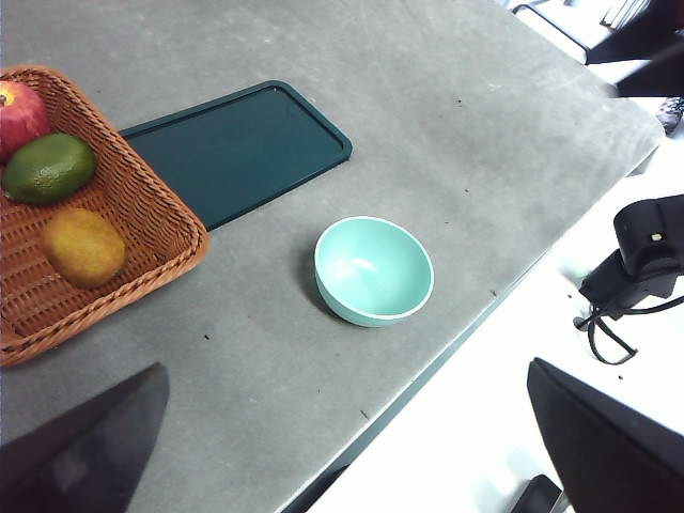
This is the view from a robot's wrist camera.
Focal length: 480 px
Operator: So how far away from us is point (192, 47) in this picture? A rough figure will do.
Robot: I'd estimate 27 inches.
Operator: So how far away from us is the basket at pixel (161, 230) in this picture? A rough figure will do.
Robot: I'd estimate 18 inches.
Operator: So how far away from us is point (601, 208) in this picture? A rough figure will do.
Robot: I'd estimate 28 inches.
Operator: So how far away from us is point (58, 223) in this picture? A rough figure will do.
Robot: I'd estimate 16 inches.
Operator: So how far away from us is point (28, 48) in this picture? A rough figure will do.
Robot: I'd estimate 24 inches.
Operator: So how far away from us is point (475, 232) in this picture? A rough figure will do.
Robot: I'd estimate 24 inches.
